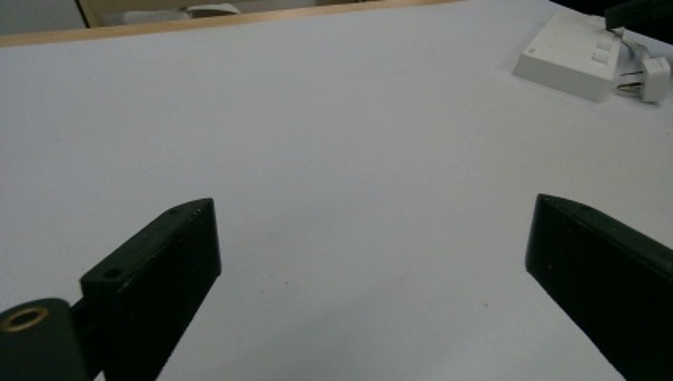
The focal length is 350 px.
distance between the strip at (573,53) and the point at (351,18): 10 inches
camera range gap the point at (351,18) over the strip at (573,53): 4 inches
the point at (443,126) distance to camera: 11 inches
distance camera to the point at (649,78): 13 inches
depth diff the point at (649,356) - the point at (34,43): -12 inches
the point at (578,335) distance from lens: 6 inches
